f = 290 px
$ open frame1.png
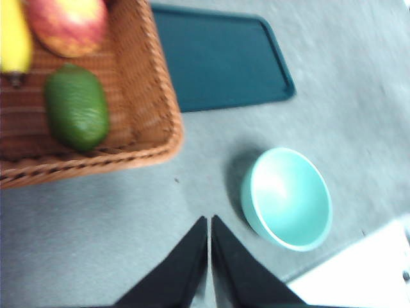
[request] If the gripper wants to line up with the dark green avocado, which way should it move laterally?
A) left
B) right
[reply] A) left
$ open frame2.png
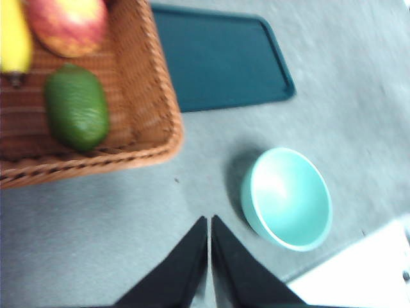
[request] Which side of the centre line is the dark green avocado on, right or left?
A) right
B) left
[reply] B) left
